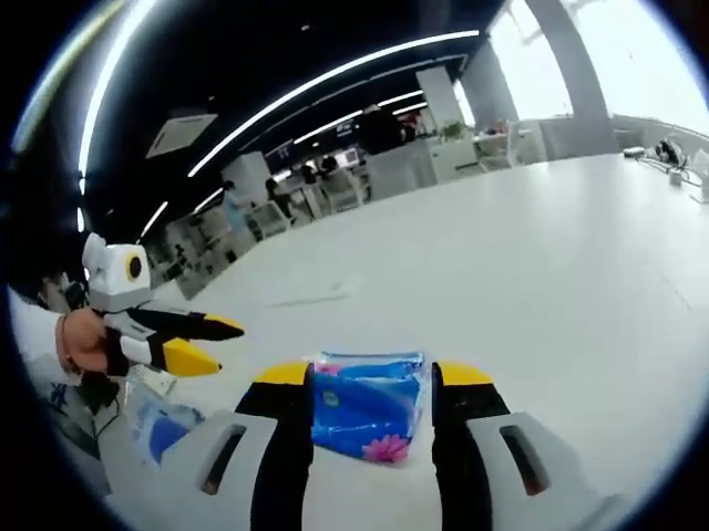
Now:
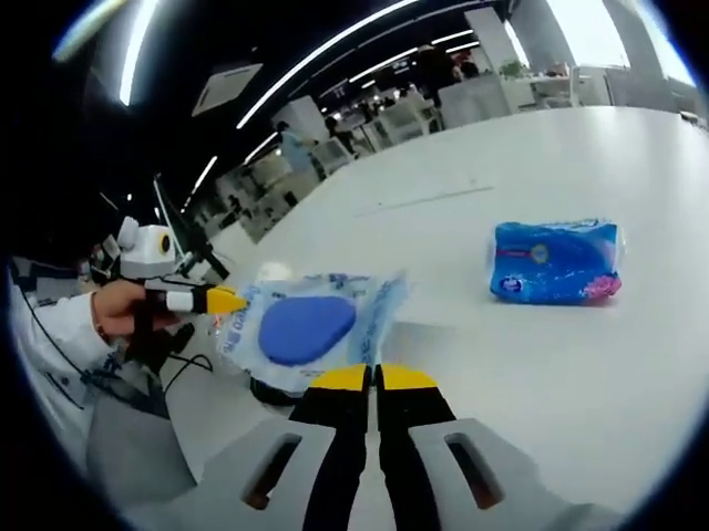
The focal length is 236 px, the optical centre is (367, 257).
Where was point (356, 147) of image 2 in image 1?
[293, 211]
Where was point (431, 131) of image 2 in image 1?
[364, 199]
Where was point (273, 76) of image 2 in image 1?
[226, 128]
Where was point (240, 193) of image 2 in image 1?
[187, 243]
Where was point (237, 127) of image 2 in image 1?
[188, 175]
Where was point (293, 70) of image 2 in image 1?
[246, 123]
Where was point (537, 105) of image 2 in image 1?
[476, 165]
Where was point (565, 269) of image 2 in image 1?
[358, 420]
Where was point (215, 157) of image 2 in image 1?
[166, 203]
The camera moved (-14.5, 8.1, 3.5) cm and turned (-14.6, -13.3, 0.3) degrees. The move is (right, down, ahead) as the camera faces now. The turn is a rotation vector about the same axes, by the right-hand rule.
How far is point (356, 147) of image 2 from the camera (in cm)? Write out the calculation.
In image 1: (293, 211)
Lens distortion: too large to triangulate
Depth: about 296.4 cm
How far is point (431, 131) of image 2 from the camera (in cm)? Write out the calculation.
In image 1: (364, 199)
Lens distortion: too large to triangulate
Depth: about 250.8 cm
